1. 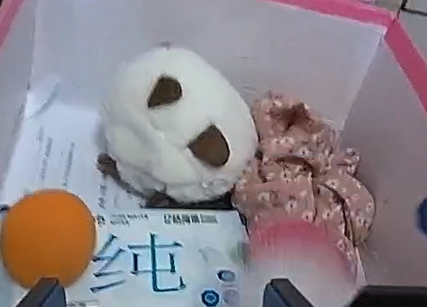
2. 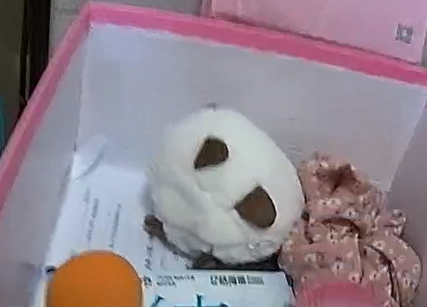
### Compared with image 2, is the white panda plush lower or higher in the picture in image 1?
Higher.

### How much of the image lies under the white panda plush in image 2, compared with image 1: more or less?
Less.

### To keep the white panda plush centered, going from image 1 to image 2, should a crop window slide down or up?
Down.

